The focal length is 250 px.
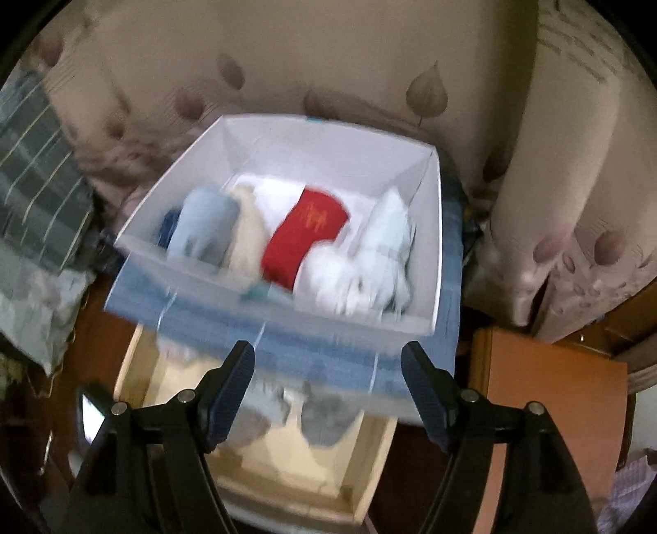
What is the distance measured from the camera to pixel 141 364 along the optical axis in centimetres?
33.3

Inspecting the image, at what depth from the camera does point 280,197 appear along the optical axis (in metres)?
0.375

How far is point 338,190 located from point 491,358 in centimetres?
32.5

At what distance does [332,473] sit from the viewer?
0.329 meters

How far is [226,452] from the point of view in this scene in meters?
0.336

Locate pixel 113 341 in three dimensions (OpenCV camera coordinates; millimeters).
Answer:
(-820, 245, 710)

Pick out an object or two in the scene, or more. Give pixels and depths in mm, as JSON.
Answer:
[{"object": "white box", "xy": [361, 164], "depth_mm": 338}, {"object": "light blue roll", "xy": [205, 228], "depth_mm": 214}, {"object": "blue-grey cloth", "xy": [311, 341], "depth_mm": 280}, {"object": "cream roll", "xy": [246, 229], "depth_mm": 264}]

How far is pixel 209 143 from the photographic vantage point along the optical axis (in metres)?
0.290

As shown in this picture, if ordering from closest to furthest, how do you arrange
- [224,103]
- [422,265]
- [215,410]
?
[215,410]
[422,265]
[224,103]

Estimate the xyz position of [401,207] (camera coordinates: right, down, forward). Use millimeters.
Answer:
(97, -89, 301)

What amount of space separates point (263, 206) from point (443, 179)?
1.019ft

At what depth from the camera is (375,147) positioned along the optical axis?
12.19 inches

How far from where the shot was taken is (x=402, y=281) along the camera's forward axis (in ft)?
0.866

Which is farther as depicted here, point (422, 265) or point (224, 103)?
point (224, 103)

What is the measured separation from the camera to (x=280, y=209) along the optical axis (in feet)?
1.193

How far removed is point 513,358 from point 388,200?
0.260 meters

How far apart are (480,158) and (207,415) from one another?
17.56 inches
